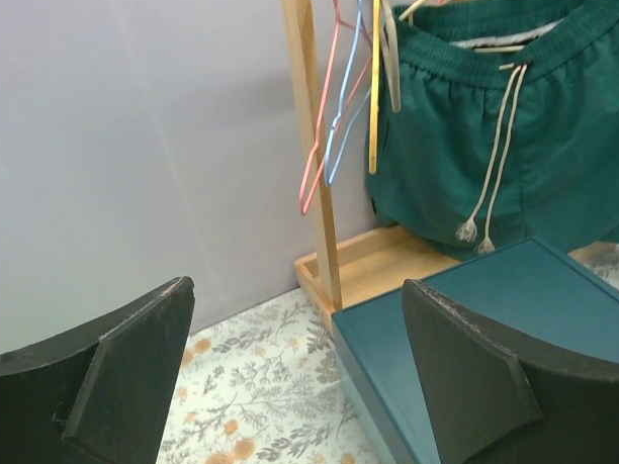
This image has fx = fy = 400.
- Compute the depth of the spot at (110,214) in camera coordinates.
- It's roughly 56.0cm from the lens.
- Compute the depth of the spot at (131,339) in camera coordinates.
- It's roughly 9.5cm from the lens.
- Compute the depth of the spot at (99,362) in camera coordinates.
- It's roughly 7.9cm from the lens.
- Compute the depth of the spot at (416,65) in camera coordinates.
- It's roughly 59.5cm from the lens.
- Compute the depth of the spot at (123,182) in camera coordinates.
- It's roughly 54.8cm from the lens.
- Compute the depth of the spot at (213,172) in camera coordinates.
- It's roughly 60.2cm from the lens.
